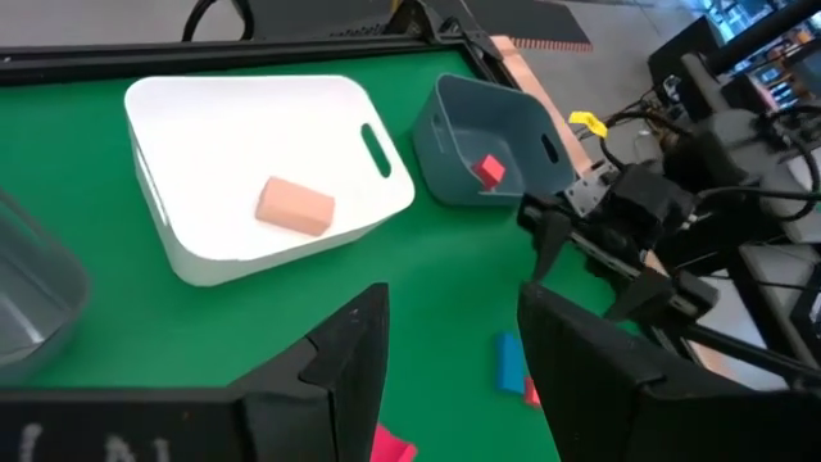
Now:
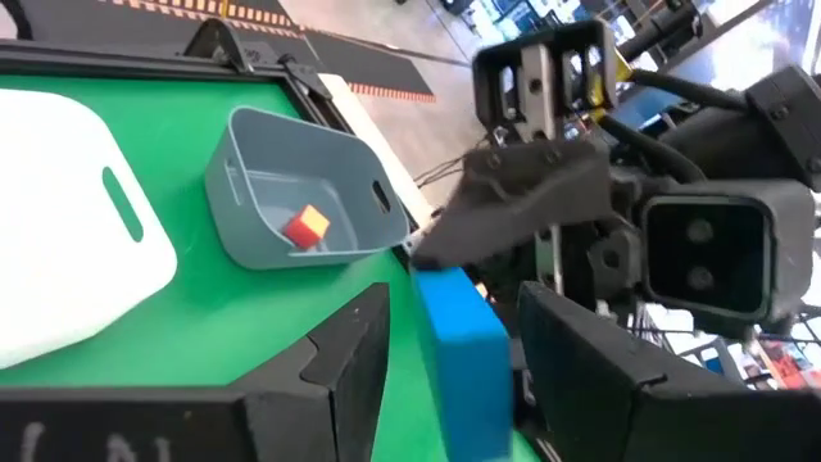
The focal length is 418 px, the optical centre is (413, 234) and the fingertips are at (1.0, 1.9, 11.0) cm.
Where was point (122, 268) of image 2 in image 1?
[371, 195]
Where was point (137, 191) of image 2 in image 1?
[388, 141]
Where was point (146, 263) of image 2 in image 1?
[390, 193]
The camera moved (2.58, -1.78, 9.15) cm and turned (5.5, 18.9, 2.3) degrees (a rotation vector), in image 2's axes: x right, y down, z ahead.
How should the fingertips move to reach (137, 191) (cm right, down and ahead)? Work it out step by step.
Match in image 1: (388, 141)
Lens distortion: small
Without the rotation = (388, 141) rotated by (-5.5, -18.9, -2.3) degrees = (240, 181)
Parallax in x = 240 - 137 = 103 px
Pixels from centre = 240 - 413 = -173 px
Depth = (focal length × move right - pixels from centre × move ahead) / parallax = (418 × 2.58 - (-173) × 9.15) / 103 = (1078.44 - (-1582.95)) / 103 = 2661.39 / 103 = 25.8 cm
Right of the camera ≈ -17.3 cm
Down from the camera ≈ -2.7 cm
From the fingertips = (right, down, depth) - fingertips = (-17.3, -2.7, 25.8) - (1.0, 1.9, 11.0) = (-18.3, -4.6, 14.8) cm
Is that point where the fingertips would close? no
